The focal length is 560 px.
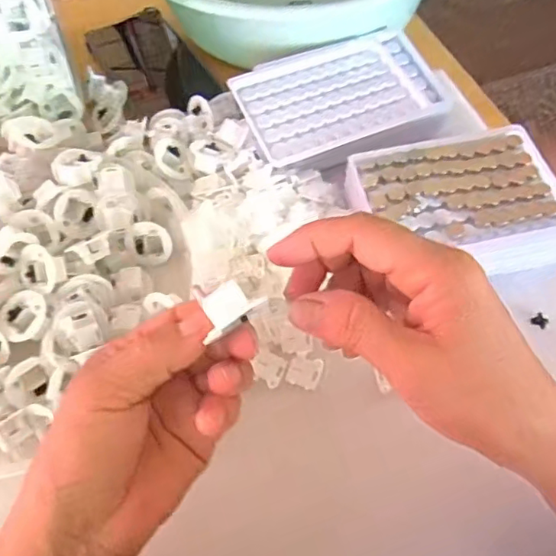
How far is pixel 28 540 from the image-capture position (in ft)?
0.726

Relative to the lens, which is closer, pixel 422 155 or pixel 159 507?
pixel 159 507

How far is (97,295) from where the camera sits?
1.198ft

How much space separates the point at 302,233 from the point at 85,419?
117 mm

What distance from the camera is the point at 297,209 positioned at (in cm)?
38.8

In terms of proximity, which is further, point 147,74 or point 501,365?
point 147,74

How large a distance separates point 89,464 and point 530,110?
1533mm

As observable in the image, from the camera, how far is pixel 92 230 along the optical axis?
38.4 cm

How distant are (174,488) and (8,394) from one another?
0.144 meters

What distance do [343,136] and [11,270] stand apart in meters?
0.244

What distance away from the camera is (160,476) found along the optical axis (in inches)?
9.75

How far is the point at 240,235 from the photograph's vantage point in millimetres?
375

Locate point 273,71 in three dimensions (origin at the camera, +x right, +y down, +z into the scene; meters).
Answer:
(-0.003, -0.163, 0.439)

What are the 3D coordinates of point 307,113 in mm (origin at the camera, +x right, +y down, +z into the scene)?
(22, -123, 415)

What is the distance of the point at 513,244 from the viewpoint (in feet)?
1.167

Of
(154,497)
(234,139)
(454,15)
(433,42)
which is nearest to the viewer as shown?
(154,497)

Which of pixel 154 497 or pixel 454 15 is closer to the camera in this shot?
pixel 154 497

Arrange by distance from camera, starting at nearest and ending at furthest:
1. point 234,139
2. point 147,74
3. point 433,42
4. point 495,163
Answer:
point 495,163
point 234,139
point 433,42
point 147,74

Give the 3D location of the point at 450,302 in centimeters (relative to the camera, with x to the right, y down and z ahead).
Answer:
(6.5, 0.9, 20.9)

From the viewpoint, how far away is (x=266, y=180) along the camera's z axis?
0.404 m

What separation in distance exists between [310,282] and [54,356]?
182mm

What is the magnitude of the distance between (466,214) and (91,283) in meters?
0.248

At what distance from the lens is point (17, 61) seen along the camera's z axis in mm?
403
